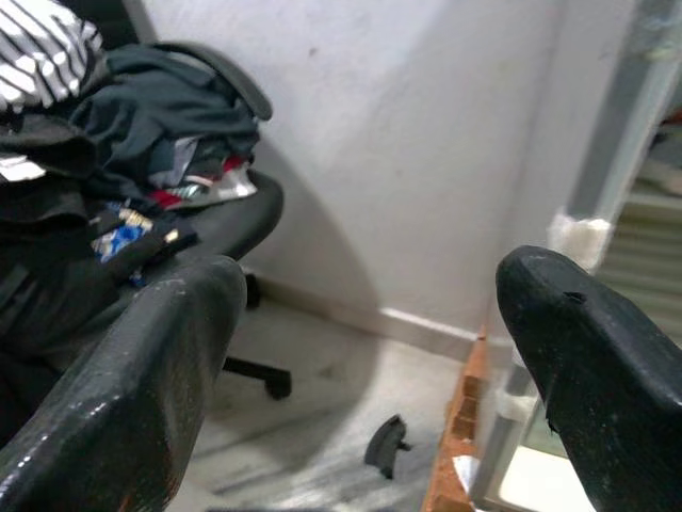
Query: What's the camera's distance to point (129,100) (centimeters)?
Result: 64.6cm.
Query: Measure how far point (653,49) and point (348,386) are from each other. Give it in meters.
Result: 0.868m.
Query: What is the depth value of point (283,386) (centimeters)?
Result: 94.7cm.
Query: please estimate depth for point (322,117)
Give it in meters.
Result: 0.856m.
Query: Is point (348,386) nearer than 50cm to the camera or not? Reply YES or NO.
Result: NO.
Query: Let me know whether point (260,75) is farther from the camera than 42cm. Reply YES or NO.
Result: YES.
